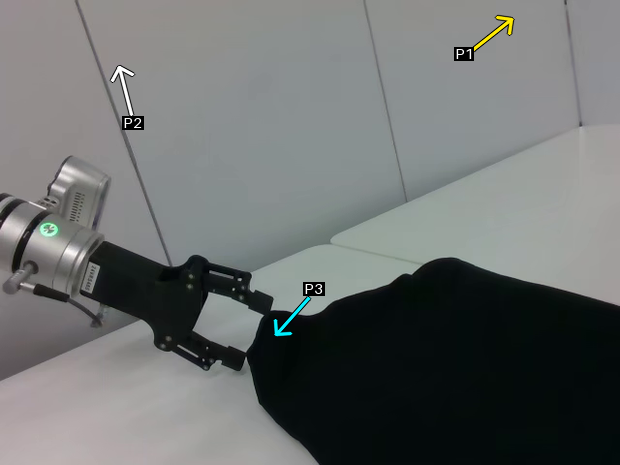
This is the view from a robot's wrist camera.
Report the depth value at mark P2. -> 76 centimetres.
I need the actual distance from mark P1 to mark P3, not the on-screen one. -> 76 centimetres.
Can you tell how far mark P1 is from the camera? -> 102 centimetres.
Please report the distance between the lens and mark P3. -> 55 centimetres.
